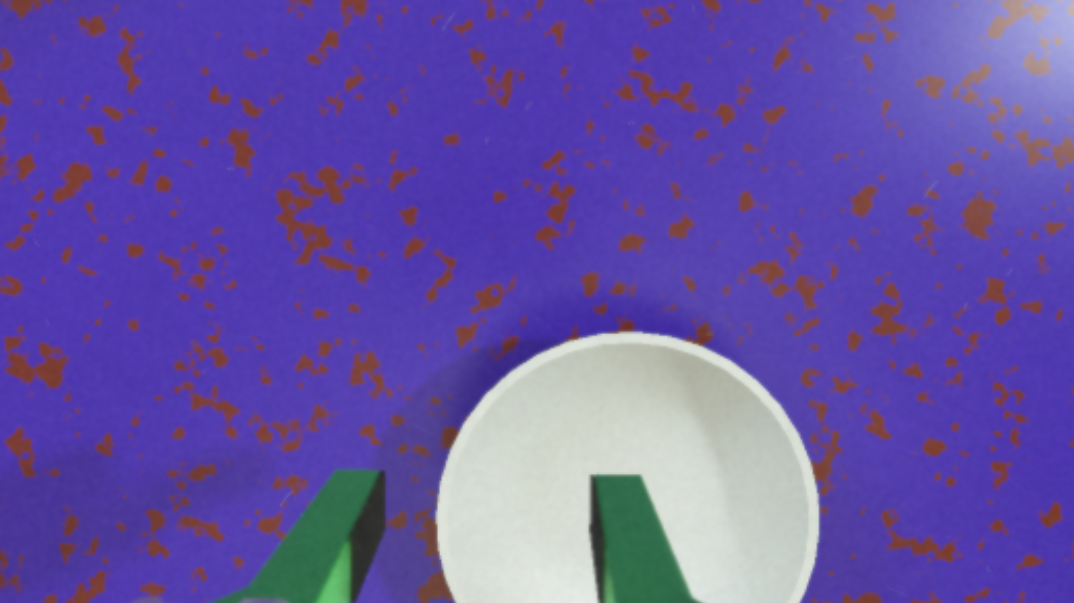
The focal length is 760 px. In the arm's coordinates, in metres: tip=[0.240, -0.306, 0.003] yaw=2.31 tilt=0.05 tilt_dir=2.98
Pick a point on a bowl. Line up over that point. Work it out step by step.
Bowl: at (620, 421)
Where the gripper would land: (495, 387)
Gap right in the picture ≈ 0.040 m
Gap up in the picture ≈ -0.017 m
Picture right, in the arm's axes = (cos(yaw), sin(yaw)) = (cos(2.31), sin(2.31)) = (-0.674, 0.739)
Picture up, in the arm's axes = (-sin(yaw), cos(yaw)) = (-0.739, -0.674)
Move = gap right * picture right + gap up * picture up = 0.040 * (-0.674, 0.739) + (-0.017) * (-0.739, -0.674) = (-0.014, 0.041) m
Target = tip + move = (0.240, -0.306) + (-0.014, 0.041) = (0.226, -0.265) m
Distance to move = sqrt((-0.014)^2 + 0.041^2) = 0.043 m
Lined up to begin with (within 0.02 m)? 0.043 >= 0.02, so no
